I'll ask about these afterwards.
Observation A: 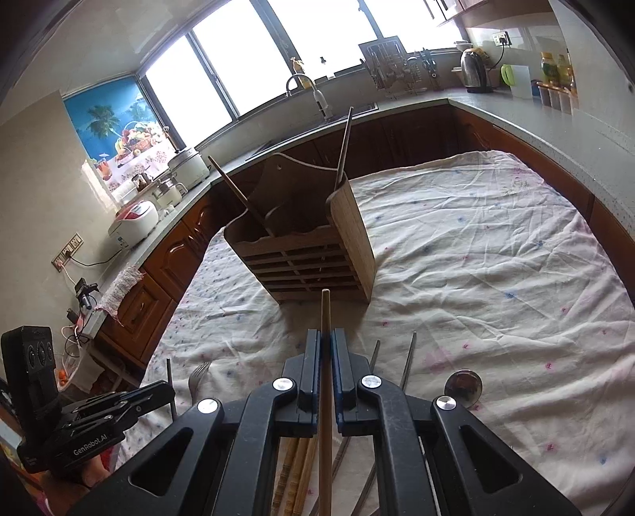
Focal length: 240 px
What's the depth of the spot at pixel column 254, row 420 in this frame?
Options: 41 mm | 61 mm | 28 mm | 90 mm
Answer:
61 mm
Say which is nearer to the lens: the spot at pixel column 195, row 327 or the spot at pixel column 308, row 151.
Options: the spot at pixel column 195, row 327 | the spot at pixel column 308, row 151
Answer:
the spot at pixel column 195, row 327
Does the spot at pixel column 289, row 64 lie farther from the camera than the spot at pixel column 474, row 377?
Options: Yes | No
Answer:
Yes
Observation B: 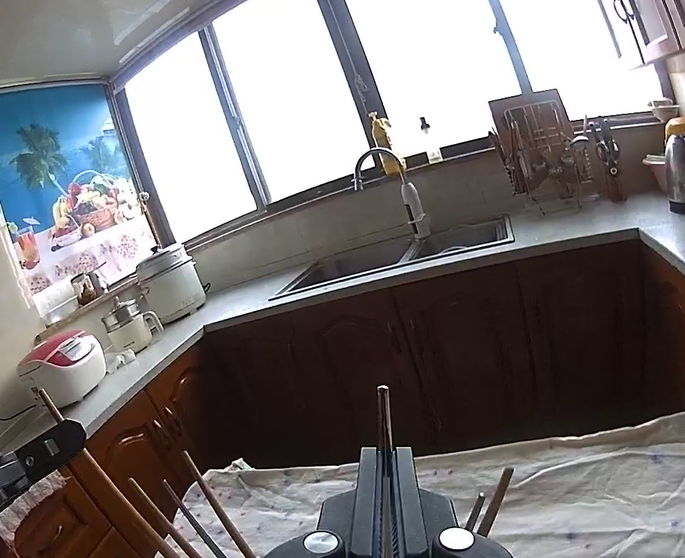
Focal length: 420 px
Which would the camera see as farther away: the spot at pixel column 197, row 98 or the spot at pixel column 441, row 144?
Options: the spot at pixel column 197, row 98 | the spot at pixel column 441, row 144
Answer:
the spot at pixel column 197, row 98
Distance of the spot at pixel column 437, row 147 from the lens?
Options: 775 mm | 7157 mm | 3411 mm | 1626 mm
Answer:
1626 mm
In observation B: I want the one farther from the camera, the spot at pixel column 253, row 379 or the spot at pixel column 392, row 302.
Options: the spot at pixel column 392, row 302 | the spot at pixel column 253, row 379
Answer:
the spot at pixel column 253, row 379
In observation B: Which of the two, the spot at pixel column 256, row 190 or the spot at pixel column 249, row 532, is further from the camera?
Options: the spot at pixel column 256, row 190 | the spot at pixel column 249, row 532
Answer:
the spot at pixel column 256, row 190
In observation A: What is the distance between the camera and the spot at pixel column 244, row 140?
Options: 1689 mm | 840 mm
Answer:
1689 mm
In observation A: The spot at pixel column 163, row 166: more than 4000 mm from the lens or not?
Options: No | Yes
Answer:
No
